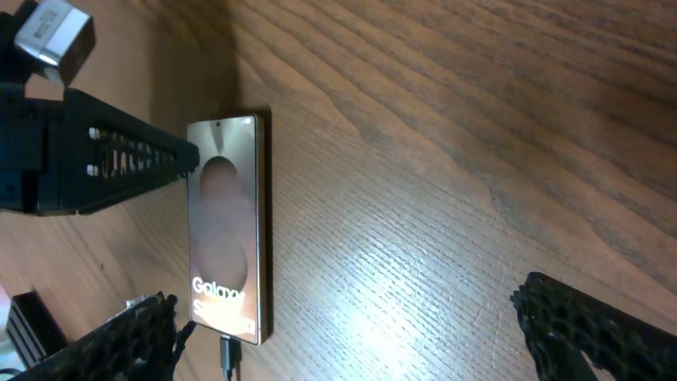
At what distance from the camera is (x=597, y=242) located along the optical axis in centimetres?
14.9

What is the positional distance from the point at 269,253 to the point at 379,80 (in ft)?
0.444

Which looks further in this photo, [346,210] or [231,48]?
[231,48]

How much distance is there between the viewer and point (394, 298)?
195mm

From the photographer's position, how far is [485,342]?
6.79 inches

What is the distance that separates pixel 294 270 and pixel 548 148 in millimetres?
162

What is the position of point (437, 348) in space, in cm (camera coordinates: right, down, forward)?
(5.5, 8.6, 18.4)

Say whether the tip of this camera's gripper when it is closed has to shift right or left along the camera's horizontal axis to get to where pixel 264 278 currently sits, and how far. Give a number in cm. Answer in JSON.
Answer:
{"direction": "left", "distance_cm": 4.8}

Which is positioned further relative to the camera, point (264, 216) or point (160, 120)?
point (160, 120)

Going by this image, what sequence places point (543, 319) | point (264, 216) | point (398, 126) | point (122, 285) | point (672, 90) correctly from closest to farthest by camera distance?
point (543, 319) < point (672, 90) < point (398, 126) < point (264, 216) < point (122, 285)

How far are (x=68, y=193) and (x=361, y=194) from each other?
0.155m

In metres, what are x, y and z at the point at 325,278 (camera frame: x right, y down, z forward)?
(-0.006, 0.057, 0.218)

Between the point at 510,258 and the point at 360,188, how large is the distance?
0.087 metres

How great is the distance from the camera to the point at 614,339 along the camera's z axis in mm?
63

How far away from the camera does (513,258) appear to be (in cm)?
16.5

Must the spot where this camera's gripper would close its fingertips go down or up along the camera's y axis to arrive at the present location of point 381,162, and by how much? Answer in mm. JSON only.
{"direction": "up", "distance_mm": 50}

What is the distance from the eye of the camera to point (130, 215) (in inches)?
12.71

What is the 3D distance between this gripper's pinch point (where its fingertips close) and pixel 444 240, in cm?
10.3

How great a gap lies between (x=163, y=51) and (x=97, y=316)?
0.287m

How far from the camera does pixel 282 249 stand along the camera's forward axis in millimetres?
233

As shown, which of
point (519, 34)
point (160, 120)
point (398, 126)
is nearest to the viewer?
point (519, 34)

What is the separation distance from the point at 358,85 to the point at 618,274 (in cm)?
15.6

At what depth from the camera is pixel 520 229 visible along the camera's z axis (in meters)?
0.163

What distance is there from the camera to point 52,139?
17.6cm

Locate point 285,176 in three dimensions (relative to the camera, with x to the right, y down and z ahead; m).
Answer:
(-0.034, -0.008, 0.230)

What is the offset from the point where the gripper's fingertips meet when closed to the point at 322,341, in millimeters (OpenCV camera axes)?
(-8, 63, 126)
